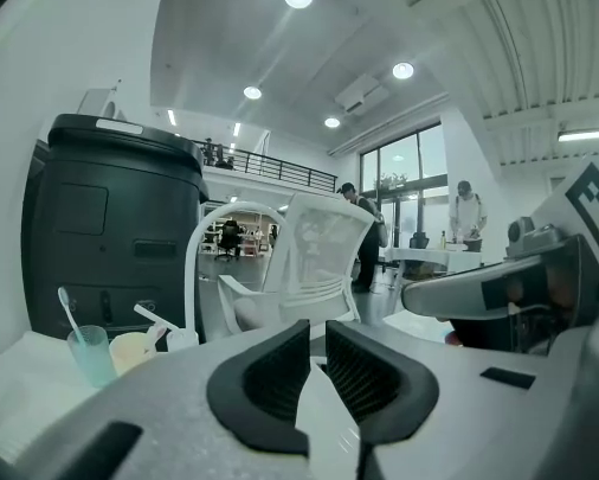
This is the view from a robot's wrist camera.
Q1. From the camera, how far is the spot at [274, 78]?
A1. 367 cm

Q2. I need to know: is the spot at [306, 123] over 1000 cm from the camera?
A2. No

Q3. Nearer to camera: the spot at [198, 179], or the spot at [413, 164]?
A3. The spot at [198, 179]

Q4. Of the spot at [471, 155] and the spot at [384, 125], which is a longer way from the camera?
A4. The spot at [384, 125]

Q5. What depth does the camera see the spot at [334, 126] at?
A5. 530 cm

Q6. Kindly provide the distance between the spot at [306, 123] and the spot at [198, 179].
A6. 623 cm

